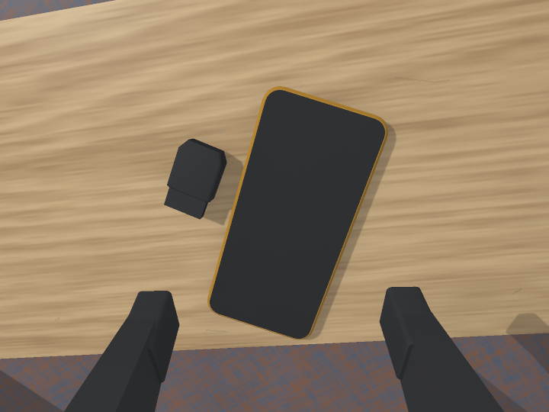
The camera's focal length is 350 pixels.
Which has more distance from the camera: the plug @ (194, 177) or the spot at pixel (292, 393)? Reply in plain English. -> That's the spot at pixel (292, 393).
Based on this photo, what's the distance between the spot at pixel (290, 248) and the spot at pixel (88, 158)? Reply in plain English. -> Approximately 138 mm.
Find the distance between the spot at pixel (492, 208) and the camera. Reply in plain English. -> Estimated at 203 mm.
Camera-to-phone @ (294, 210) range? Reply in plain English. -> Depth: 206 mm.
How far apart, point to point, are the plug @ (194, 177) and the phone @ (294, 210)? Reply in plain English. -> Around 61 mm, point to point.
